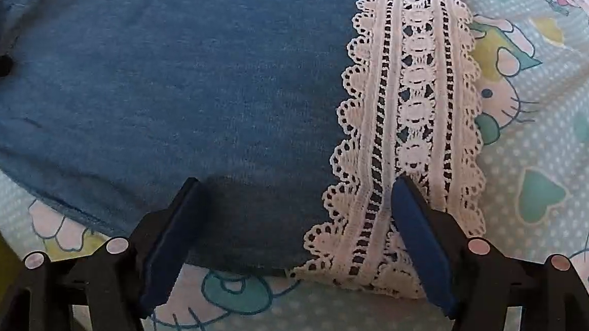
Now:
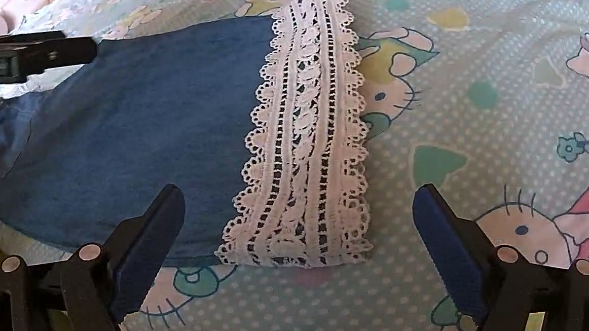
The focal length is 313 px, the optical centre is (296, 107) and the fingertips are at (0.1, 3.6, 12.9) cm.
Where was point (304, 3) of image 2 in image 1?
out of view
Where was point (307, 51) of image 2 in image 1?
[417, 15]
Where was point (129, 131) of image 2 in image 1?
[154, 54]
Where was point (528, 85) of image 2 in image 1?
out of view
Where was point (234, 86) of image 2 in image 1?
[311, 29]
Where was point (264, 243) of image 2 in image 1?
[375, 268]
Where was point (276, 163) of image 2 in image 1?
[375, 157]
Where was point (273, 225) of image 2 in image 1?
[380, 247]
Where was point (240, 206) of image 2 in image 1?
[331, 209]
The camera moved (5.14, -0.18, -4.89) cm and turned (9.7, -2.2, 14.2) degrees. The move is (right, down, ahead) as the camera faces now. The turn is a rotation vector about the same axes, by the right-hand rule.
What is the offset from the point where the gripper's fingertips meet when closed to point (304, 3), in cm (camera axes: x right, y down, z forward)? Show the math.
Same point in image 1: out of view, so can't triangulate
Estimated depth ≈ 25.2 cm
Right of the camera ≈ 0.7 cm
Down from the camera ≈ -8.7 cm
From the fingertips = (right, down, depth) − fingertips = (0.7, -8.7, 25.2) − (0.1, 3.6, 12.9) = (0.6, -12.3, 12.3) cm
Between the fingers? no
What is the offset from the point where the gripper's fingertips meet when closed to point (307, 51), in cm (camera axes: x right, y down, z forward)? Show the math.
Same point in image 1: (417, 15)
Lens distortion: large, but it mostly cancels out here
Corrected for the turn = (417, 15) rotated by (-9.7, 2.2, -14.2) degrees = (406, 42)
Shift in x = 406 − 307 = 99 px
Pixels from centre = 406 − 296 = 110 px
Depth = (focal length × move right − pixels from centre × move ahead) / shift = (313 × 5.14 − 110 × (-4.89)) / 99 = (1608.82 − (-537.9)) / 99 = 2146.72 / 99 = 21.7 cm
Right of the camera = (x − centre x) × depth / focal length = (307 − 296) × 21.7 / 313 = 0.8 cm
Down from the camera = (y − centre y) × depth / focal length = (51 − 107) × 21.7 / 313 = -3.9 cm
From the fingertips = (right, down, depth) − fingertips = (0.8, -3.9, 21.7) − (0.1, 3.6, 12.9) = (0.7, -7.5, 8.8) cm
Between the fingers? no
